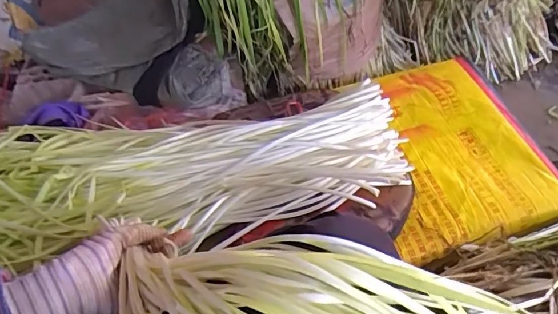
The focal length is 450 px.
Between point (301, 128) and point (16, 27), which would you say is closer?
point (301, 128)

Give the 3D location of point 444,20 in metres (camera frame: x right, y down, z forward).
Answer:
(0.353, -0.288, 0.955)

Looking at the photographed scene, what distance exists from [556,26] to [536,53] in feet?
0.335

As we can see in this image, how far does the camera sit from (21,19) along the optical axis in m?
1.368

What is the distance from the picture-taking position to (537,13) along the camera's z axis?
3.184 ft

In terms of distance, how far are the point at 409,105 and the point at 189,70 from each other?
0.362 meters

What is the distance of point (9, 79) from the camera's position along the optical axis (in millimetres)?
1269

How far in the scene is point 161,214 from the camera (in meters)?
0.559

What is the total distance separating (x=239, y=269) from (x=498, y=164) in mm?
487

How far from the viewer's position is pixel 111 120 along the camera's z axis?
0.726m

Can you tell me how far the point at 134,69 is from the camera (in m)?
0.754

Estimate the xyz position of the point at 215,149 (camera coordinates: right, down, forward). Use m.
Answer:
(-0.080, -0.008, 0.578)

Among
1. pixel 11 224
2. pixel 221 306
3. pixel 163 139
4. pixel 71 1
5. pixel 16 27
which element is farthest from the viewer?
pixel 16 27

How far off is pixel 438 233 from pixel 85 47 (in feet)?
2.152

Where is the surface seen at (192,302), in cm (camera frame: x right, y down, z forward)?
(-5.8, 9.8, 29.9)

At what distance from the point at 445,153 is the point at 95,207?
0.489m

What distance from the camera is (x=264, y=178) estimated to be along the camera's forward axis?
1.860 feet

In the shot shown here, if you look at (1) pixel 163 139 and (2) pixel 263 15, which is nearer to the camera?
(1) pixel 163 139

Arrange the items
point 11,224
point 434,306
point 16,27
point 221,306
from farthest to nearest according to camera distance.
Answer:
point 16,27
point 11,224
point 221,306
point 434,306

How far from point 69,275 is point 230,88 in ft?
1.336

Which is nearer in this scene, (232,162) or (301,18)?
(232,162)

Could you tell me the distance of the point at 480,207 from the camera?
1.898ft

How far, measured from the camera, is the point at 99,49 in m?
0.798
